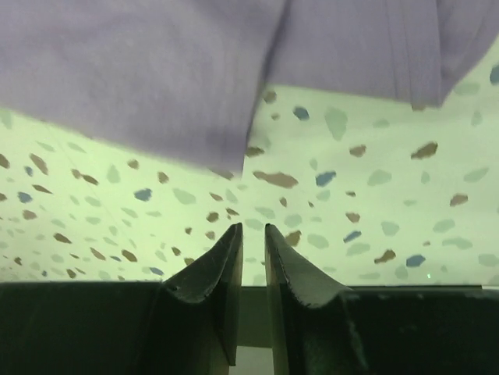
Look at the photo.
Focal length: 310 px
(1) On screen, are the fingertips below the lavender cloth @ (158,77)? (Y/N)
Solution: Y.
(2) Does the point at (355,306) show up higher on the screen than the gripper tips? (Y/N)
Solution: N.
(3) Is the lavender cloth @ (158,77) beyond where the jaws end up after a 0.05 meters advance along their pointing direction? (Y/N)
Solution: Y
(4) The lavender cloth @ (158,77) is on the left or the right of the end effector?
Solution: Left, judging by the image.
